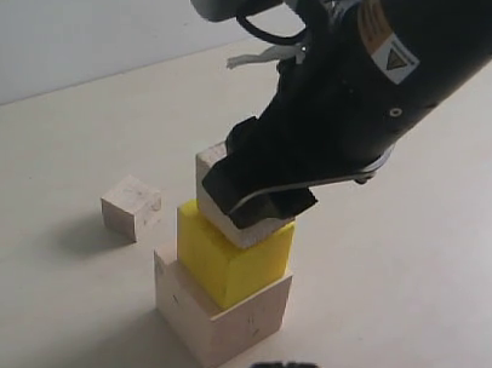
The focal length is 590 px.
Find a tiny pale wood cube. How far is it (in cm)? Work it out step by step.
Location: (131, 206)
Edges: (110, 228), (150, 188)
Apparent size = sqrt((150 - 110)^2 + (228 - 188)^2) = 57 px
Actual size ≈ 5.5 cm
Distance = focal length * actual size / apparent size = 590 * 5.5 / 57 = 56.9 cm
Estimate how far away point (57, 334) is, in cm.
49.6
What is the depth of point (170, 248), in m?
0.467
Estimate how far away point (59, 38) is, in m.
0.668
